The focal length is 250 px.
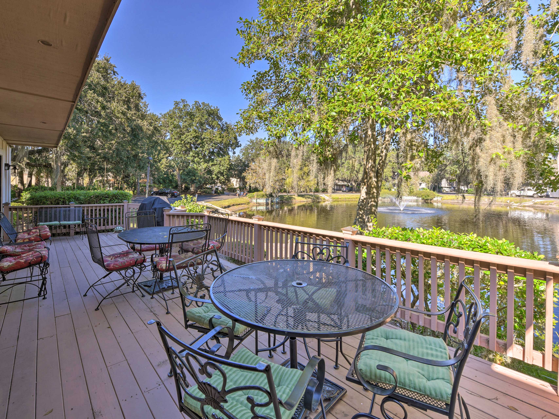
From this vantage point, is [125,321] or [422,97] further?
[422,97]

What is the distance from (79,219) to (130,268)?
447 cm

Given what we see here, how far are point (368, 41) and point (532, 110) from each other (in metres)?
2.94

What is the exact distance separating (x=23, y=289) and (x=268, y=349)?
3.53 metres

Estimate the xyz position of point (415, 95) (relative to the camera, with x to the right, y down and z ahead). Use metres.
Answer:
(2.13, -1.80, 4.12)

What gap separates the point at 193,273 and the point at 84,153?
50.1ft

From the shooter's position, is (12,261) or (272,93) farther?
(272,93)

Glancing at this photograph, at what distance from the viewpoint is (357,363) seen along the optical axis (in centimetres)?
131

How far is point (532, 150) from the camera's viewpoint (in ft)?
14.3

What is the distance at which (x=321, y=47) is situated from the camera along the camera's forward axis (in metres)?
4.86

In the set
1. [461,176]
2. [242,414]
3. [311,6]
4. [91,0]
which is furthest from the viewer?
[461,176]

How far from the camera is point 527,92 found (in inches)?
174

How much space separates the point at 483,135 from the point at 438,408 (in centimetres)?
513

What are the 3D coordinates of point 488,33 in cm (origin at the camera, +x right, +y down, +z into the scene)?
(302, -256, 385)

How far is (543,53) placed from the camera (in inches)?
176

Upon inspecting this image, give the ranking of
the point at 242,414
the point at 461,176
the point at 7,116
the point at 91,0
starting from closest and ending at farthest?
the point at 242,414 < the point at 91,0 < the point at 7,116 < the point at 461,176

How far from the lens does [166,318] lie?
8.15ft

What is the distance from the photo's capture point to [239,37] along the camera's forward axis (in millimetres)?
5808

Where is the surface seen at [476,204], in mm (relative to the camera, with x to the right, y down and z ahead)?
(4024, -99, 5432)

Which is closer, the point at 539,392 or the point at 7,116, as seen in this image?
the point at 539,392

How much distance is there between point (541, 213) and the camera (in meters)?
10.3

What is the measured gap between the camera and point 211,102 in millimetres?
29326

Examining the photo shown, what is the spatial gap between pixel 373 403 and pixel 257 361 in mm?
643
